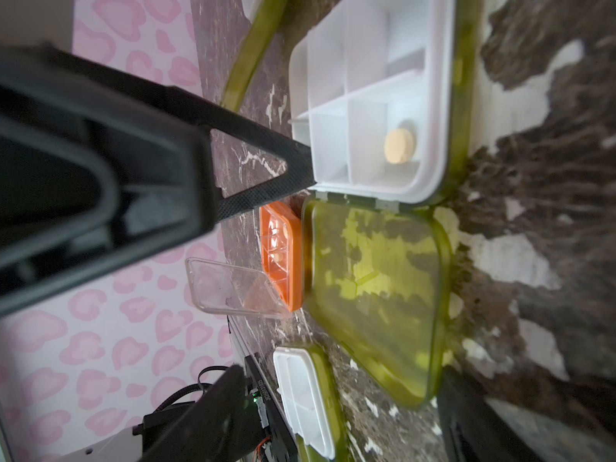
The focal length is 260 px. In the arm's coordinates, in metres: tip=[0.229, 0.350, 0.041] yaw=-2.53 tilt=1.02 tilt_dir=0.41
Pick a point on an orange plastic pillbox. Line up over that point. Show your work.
Orange plastic pillbox: at (280, 222)
Where the gripper would land: (405, 344)
Error right in the image ≈ -0.105 m
Error up in the image ≈ 0.030 m
Image right, in the arm's axes = (cos(yaw), sin(yaw)) = (cos(-2.53), sin(-2.53)) = (-0.819, -0.574)
Image up, in the arm's axes = (-sin(yaw), cos(yaw)) = (0.574, -0.819)
Move = error right * image right + error up * image up = -0.105 * (-0.819, -0.574) + 0.030 * (0.574, -0.819) = (0.103, 0.036) m
Goal = tip + move = (0.229, 0.350) + (0.103, 0.036) = (0.332, 0.386) m
Length of the move = sqrt(0.103^2 + 0.036^2) = 0.109 m
Lined up before the move (within 0.02 m)? 0.109 >= 0.02, so no
